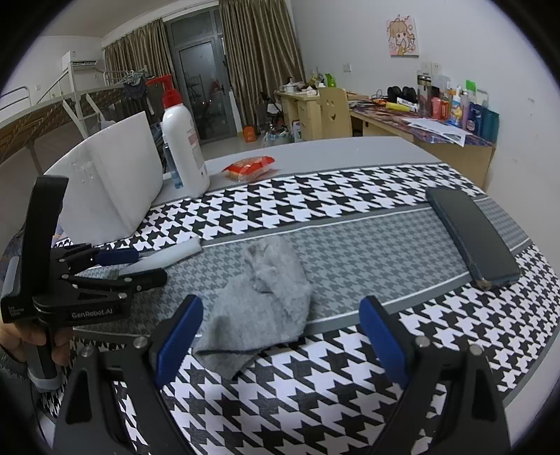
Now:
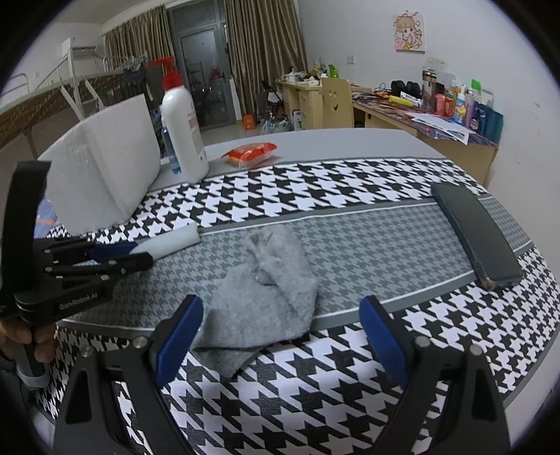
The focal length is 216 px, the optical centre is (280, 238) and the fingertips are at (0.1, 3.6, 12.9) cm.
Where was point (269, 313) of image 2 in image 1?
[266, 318]
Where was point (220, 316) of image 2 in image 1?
[221, 322]
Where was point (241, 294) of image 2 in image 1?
[240, 302]
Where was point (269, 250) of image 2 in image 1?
[265, 260]
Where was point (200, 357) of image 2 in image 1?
[202, 360]
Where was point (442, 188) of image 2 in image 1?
[437, 192]
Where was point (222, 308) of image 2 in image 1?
[222, 314]
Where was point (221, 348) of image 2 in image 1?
[222, 351]
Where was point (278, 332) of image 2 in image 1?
[274, 336]
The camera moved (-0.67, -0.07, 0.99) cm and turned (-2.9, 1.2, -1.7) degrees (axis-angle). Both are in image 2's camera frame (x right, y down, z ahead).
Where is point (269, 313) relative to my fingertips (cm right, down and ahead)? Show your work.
Same point in image 1: (266, 318)
Lens distortion: small
With the camera's turn undone = (266, 318) rotated by (2.9, -1.2, 1.7) degrees = (260, 305)
Shift in x = 260 - 269 = -9 px, too small to triangulate
Depth by eye ≈ 12.1 cm
Right of the camera ≈ -0.6 cm
Down from the camera ≈ 4.4 cm
From the fingertips = (right, down, depth) - fingertips = (-0.6, 4.4, 12.1) - (0.1, 3.6, 12.9) = (-0.7, 0.8, -0.8) cm
Would the fingertips close on that exact spot? yes
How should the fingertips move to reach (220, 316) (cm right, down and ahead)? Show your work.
Same point in image 1: (221, 322)
Lens distortion: small
With the camera's turn undone = (221, 322) rotated by (2.9, -1.2, 1.7) degrees = (215, 308)
Shift in y = 308 - 316 = -8 px, too small to triangulate
Depth by eye ≈ 12.1 cm
Right of the camera ≈ -3.6 cm
Down from the camera ≈ 4.7 cm
From the fingertips = (right, down, depth) - fingertips = (-3.6, 4.7, 12.1) - (0.1, 3.6, 12.9) = (-3.7, 1.1, -0.8) cm
Would the fingertips close on that exact spot? maybe
